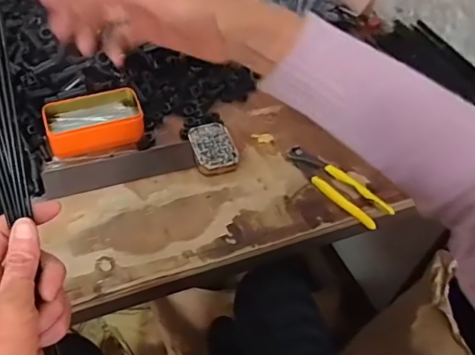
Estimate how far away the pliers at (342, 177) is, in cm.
65.6
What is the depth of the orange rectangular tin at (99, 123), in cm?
71.3
